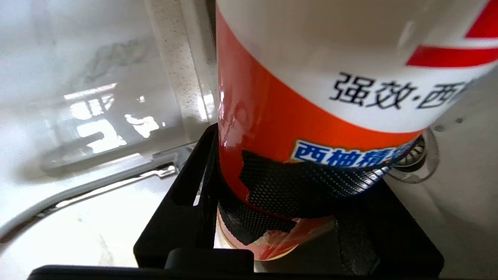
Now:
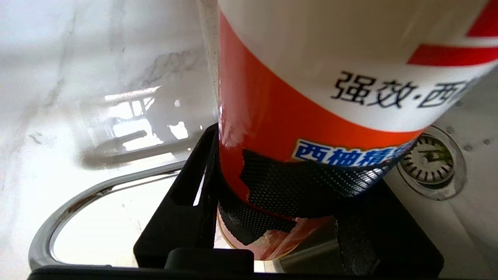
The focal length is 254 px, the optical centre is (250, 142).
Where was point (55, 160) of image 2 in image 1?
out of view
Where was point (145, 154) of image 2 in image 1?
[99, 161]
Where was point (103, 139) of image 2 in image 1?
[48, 147]
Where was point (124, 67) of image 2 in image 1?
[59, 62]
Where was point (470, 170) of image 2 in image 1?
[443, 150]
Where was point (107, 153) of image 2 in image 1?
[55, 162]
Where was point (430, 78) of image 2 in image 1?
on the gripper
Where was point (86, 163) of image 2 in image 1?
[27, 177]
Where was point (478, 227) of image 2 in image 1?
[452, 207]
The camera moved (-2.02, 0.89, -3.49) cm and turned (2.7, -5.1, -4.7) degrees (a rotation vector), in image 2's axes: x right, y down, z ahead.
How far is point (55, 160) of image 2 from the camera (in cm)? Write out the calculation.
Same point in image 1: out of view, so can't triangulate
Depth by eye ~ 43.9 cm
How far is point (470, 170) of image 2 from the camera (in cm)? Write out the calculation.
Same point in image 1: (443, 150)
Lens distortion: small
With the camera's turn undone = (443, 150) rotated by (-2.7, 5.1, 4.7) degrees = (480, 181)
Parallax in y = 181 - 170 = 11 px
Pixels from centre = 181 - 142 = 39 px
Depth = (focal length * move down - pixels from centre * move ahead) / parallax = (254 * 0.89 - 39 * (-3.49)) / 11 = (226.06 - (-136.11)) / 11 = 362.17 / 11 = 32.9 cm
